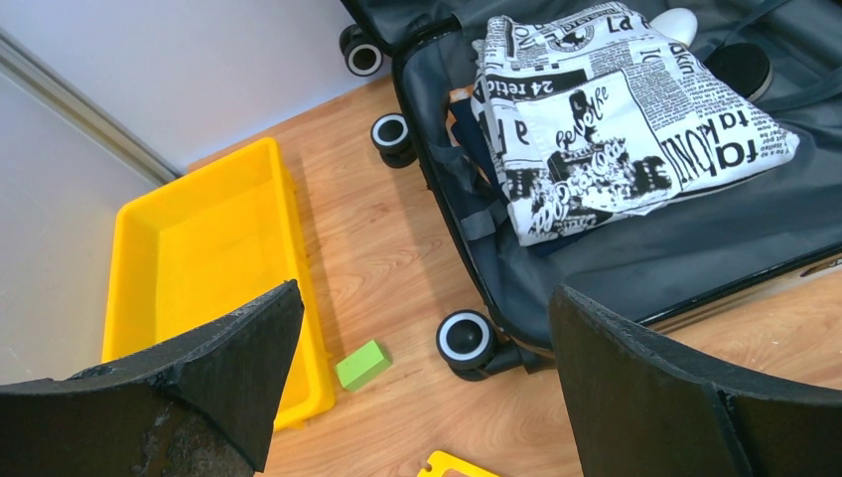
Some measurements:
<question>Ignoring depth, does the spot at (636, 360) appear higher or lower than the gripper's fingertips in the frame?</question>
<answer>The spot at (636, 360) is lower in the frame.</answer>
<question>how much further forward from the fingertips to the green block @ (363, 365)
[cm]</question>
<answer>Still 9.0 cm.</answer>
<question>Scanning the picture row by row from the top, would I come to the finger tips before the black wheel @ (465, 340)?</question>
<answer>Yes.</answer>
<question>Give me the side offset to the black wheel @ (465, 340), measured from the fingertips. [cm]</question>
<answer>Maybe 3.3 cm right.</answer>
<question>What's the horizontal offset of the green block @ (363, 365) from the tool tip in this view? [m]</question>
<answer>Roughly 0.063 m left for the green block @ (363, 365).</answer>
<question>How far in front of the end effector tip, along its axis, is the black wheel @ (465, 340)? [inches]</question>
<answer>About 3.5 in along the axis.</answer>
